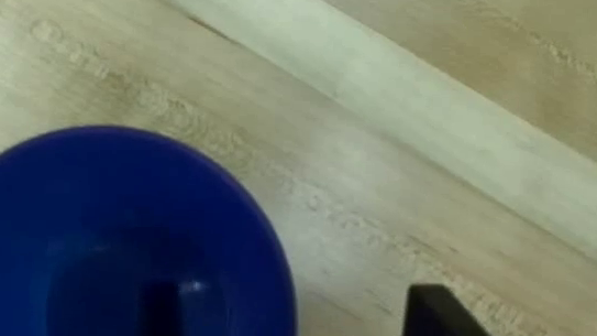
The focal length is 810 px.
Question: Estimate the camera's range to the surface at <179, 192>. I need it in cm. No need to be exact. Format: JSON
Answer: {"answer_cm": 17}

Question: 52 cm — is the surface at <437, 186> closer than that to the camera? Format: JSON
Answer: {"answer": true}

Question: What's the range from the camera to the surface at <472, 192>? I need it in cm. No need to be exact. Format: JSON
Answer: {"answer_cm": 27}

Question: What's the 3D distance the surface at <20, 63> to the surface at <349, 261>? I need it in cm. No need to be exact. Format: JSON
Answer: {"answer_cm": 13}

Question: how far away is the surface at <349, 151> from the camera in this shot
I need it in cm. No need to be exact. Format: JSON
Answer: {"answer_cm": 27}

Question: Of the two, the surface at <103, 315> and the surface at <349, 261>, which is closest to the camera? Format: JSON
Answer: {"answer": "surface at <103, 315>"}

